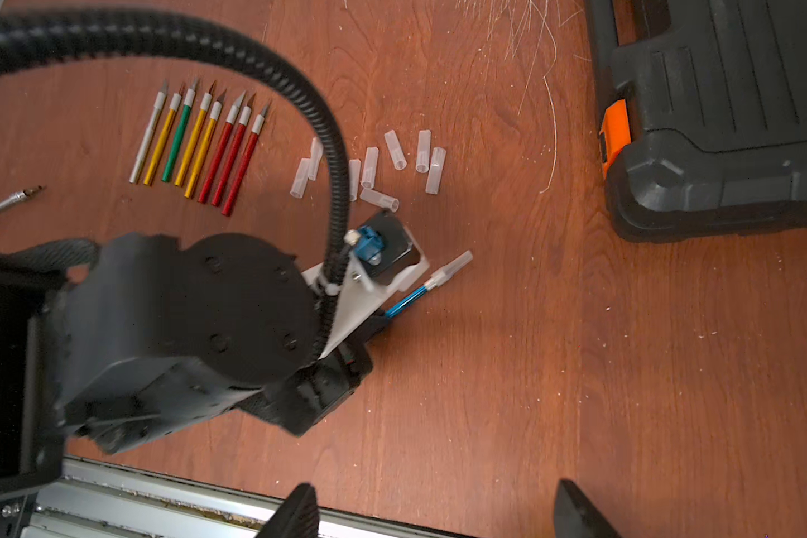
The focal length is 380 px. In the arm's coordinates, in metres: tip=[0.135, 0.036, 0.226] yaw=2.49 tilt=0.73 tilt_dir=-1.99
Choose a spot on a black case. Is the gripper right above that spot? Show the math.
Black case: at (788, 107)
Where the gripper would land: (491, 425)
Gap right in the picture ~ 0.197 m
Gap up in the picture ~ 0.192 m
Picture right, in the arm's axes = (cos(yaw), sin(yaw)) = (cos(2.49), sin(2.49)) = (-0.795, 0.606)
Picture up, in the arm's axes = (-sin(yaw), cos(yaw)) = (-0.606, -0.795)
Move = gap right * picture right + gap up * picture up = 0.197 * (-0.795, 0.606) + 0.192 * (-0.606, -0.795) = (-0.273, -0.033) m
Goal = tip + move = (0.135, 0.036) + (-0.273, -0.033) = (-0.138, 0.003) m
Distance to move = sqrt((-0.273)**2 + (-0.033)**2) = 0.275 m
Lined up (within 0.02 m)? 0.275 >= 0.02, so no
